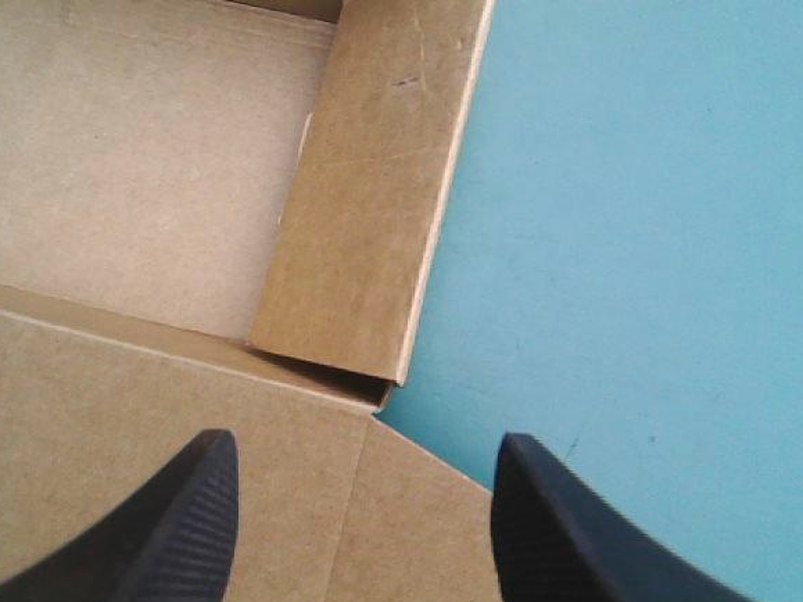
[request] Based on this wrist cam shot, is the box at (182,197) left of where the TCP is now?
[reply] yes
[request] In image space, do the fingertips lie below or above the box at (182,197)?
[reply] below
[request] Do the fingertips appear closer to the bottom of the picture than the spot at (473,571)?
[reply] no
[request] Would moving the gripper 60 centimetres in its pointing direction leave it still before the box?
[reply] no
